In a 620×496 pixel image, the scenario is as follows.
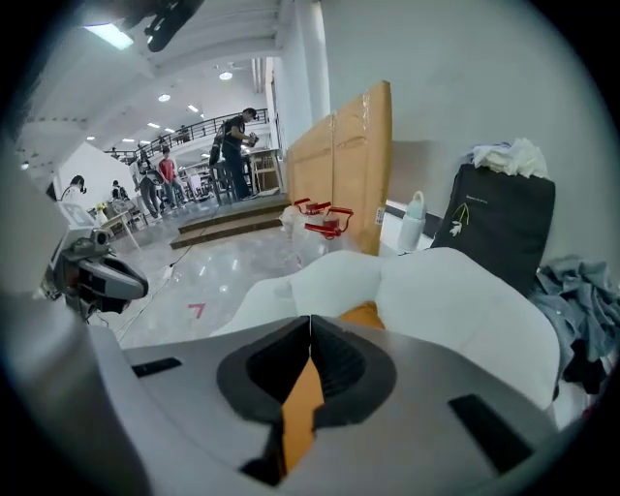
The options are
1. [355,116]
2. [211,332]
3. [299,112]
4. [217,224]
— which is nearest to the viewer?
[355,116]

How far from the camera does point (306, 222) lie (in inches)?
27.95

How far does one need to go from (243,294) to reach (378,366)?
102.9 cm

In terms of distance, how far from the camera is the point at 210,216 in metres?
2.00

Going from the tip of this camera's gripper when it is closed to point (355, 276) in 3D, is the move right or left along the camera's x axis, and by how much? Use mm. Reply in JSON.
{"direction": "right", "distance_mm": 118}

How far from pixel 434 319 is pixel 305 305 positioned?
288 millimetres

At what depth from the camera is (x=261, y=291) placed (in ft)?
1.34

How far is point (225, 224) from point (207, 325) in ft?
5.00

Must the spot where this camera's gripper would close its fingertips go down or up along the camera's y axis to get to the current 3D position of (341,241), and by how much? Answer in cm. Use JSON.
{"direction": "up", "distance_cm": 6.9}

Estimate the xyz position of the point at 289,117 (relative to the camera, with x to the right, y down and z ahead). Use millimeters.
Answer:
(-264, -1821, 1669)

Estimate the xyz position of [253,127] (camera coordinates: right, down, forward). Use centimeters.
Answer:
(-266.4, -582.5, 575.5)

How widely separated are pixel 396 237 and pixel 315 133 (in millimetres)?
911

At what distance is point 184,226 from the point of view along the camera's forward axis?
1.83 m

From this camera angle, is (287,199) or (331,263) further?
(287,199)

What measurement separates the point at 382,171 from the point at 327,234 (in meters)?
0.30

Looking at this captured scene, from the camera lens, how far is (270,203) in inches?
84.28

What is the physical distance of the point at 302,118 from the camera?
3.847 ft

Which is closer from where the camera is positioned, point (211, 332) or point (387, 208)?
point (211, 332)

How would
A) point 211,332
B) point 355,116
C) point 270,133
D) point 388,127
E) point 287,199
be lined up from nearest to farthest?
point 388,127
point 355,116
point 211,332
point 287,199
point 270,133

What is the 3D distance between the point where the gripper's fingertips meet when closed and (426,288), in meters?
0.27

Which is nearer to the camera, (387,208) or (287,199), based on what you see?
(387,208)

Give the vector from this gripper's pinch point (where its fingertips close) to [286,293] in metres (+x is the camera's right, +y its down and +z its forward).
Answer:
(-0.053, 0.077, 0.288)

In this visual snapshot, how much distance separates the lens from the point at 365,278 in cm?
32.4

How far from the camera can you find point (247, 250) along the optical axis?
4.667 ft

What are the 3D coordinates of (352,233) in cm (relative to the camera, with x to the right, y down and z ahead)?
(22.2, -6.3, 71.7)

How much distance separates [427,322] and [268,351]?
0.29m

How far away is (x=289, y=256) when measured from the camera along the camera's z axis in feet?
4.11
